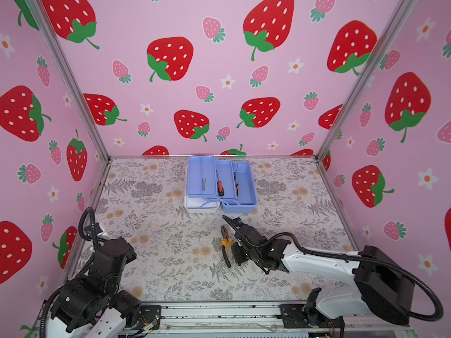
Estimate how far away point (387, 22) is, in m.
0.789
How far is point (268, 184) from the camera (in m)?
1.132
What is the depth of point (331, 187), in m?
1.167
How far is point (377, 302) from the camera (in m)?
0.438
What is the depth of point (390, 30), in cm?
78.2
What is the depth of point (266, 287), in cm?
82.1
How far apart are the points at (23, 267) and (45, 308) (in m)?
0.355
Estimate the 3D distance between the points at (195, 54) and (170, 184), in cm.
59.0
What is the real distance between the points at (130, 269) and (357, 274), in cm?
73.3
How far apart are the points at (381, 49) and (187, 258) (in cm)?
106.8
